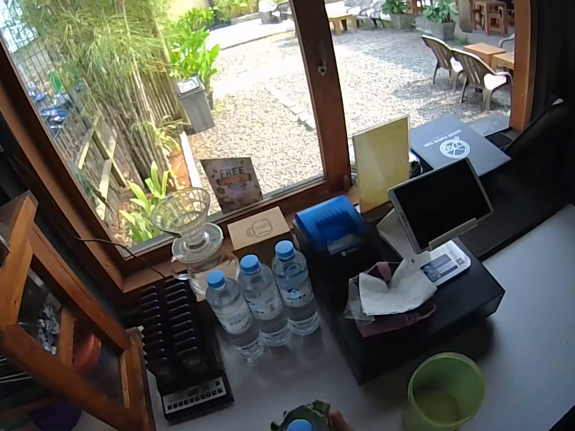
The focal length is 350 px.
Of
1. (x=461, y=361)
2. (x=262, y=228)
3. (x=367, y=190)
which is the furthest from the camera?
(x=367, y=190)

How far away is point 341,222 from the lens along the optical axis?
0.681 m

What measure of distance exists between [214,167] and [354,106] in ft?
11.386

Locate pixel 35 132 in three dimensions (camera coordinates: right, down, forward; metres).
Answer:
(-0.520, -0.184, 0.579)

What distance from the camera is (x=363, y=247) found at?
2.143 feet

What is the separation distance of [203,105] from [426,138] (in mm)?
3535

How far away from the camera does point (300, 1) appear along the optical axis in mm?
640

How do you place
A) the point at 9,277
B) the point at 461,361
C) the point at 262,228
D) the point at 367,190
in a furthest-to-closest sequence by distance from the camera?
the point at 367,190 > the point at 262,228 > the point at 461,361 > the point at 9,277

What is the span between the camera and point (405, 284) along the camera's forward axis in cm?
59.3

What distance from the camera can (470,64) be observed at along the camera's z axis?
318.7 cm

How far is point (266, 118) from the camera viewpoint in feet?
14.042

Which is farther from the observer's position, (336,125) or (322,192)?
(322,192)

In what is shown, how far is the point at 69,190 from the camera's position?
2.292ft

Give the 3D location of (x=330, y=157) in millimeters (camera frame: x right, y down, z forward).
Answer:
(113, -151, 905)

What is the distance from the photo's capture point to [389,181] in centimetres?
80.8

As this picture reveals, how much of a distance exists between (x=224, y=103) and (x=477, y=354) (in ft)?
16.408

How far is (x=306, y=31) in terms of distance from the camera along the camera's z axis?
2.258 ft

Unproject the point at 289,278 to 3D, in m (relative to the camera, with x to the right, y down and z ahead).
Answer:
(0.005, 0.115, 0.630)

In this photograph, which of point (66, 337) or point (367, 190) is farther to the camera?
point (367, 190)

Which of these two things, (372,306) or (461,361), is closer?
(461,361)

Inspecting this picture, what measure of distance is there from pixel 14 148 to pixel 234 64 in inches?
279.25

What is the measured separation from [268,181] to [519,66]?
2.448 metres

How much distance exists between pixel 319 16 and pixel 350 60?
17.235ft
